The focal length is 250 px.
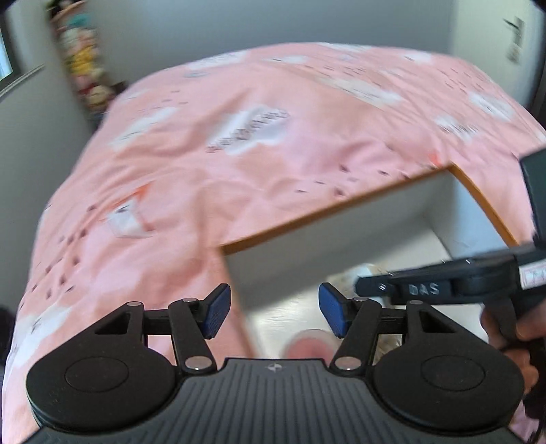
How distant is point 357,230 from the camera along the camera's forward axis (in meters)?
0.281

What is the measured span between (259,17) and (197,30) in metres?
0.436

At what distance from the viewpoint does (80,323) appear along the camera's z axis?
192 mm

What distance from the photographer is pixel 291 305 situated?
28.4 cm

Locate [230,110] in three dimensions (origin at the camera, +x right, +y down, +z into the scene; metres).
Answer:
(-0.088, -0.238, 0.472)

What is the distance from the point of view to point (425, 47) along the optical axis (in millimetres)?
1552

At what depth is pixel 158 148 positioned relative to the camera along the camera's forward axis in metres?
0.457

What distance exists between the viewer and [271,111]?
18.05 inches

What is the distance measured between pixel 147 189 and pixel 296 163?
0.261 m

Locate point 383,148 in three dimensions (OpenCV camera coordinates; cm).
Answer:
(19.2, -14.0, 40.4)

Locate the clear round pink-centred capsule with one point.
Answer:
(306, 346)

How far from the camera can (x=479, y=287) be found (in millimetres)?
98

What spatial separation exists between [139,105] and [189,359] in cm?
83.0

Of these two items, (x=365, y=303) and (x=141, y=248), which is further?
(x=141, y=248)

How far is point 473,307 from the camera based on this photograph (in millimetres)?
257

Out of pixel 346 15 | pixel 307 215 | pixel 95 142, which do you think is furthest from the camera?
pixel 346 15

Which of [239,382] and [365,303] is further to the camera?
[365,303]

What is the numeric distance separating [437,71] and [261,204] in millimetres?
930
